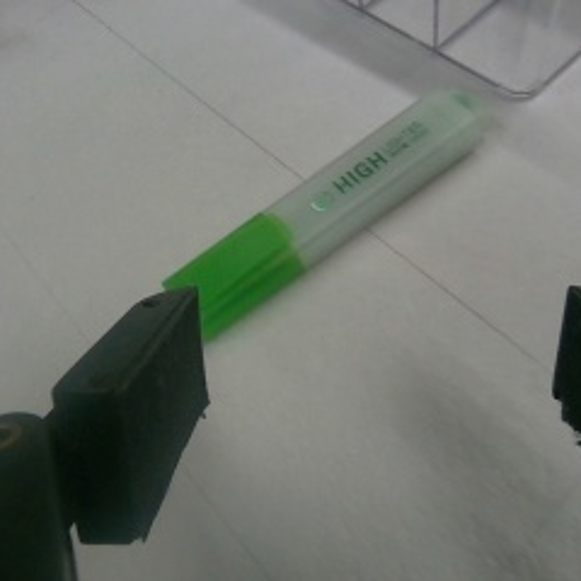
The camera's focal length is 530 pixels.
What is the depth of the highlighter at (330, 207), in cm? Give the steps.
True size ≈ 2.3 cm
Edge pixels: (310, 179), (351, 236)
Size in the image = √((351 − 310)² + (236 − 179)²) = 70 px
Depth = focal length × true size ÷ size in the image = 530 × 2.3 ÷ 70 = 17.4 cm
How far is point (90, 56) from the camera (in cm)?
23.9
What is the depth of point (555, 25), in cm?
20.4
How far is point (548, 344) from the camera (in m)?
0.150
